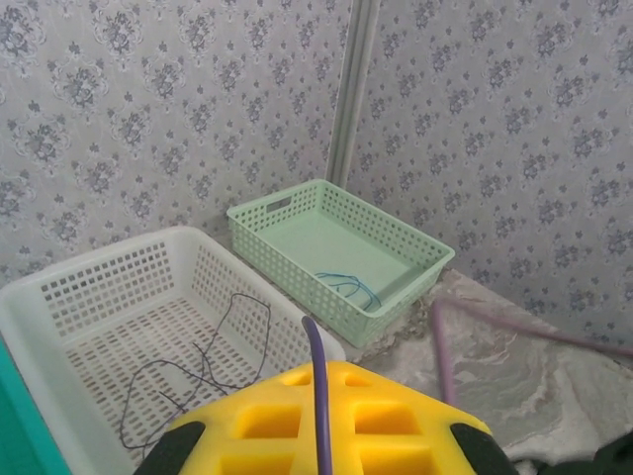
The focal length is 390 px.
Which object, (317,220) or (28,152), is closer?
(28,152)

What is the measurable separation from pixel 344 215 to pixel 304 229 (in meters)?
0.092

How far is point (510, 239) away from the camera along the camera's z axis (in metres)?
0.756

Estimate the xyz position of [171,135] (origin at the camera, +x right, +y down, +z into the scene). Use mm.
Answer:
(-242, -167, 625)

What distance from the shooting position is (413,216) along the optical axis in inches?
35.20

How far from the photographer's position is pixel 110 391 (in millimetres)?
464

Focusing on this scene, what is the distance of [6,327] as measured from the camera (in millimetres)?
405

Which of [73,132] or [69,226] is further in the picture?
[69,226]

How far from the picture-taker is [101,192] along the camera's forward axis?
1.914 ft

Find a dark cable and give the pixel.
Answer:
(316, 397)

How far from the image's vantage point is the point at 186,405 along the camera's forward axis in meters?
0.464

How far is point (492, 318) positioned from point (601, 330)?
212 mm

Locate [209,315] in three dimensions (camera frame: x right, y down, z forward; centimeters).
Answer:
(-16.8, 11.6, 58.2)

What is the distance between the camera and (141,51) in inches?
20.98

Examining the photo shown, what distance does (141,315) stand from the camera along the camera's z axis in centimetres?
56.8

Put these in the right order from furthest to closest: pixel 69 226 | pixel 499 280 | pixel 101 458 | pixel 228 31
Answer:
pixel 499 280
pixel 228 31
pixel 69 226
pixel 101 458

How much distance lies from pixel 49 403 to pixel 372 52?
80.6 centimetres

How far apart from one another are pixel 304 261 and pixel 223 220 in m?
0.200
